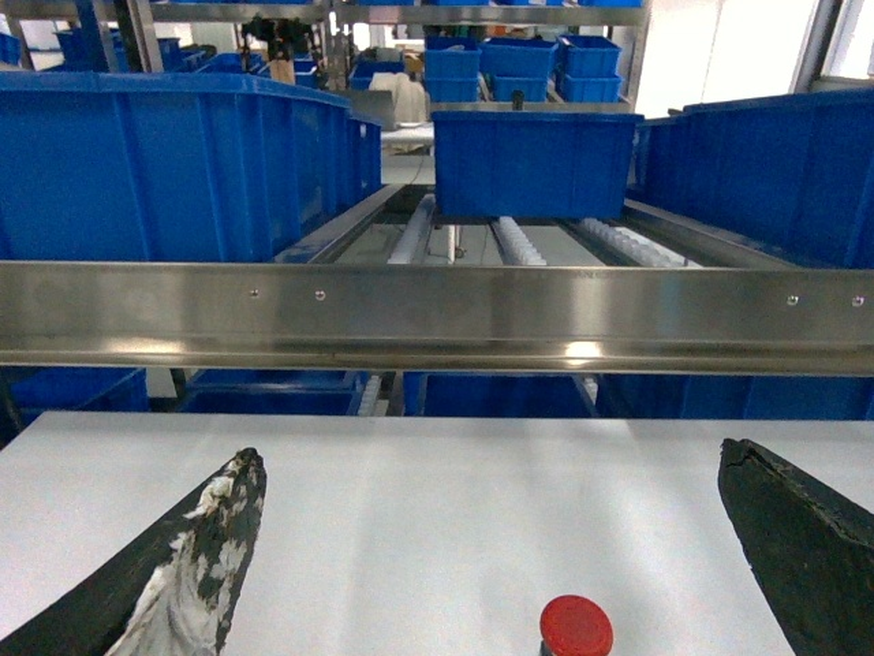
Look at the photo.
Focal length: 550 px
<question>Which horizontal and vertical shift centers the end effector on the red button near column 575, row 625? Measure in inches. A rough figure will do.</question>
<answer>Right: 2 in, down: 8 in</answer>
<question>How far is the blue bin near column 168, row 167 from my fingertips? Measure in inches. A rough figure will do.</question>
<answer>17 in</answer>
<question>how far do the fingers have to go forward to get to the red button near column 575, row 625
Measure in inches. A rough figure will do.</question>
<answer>4 in</answer>
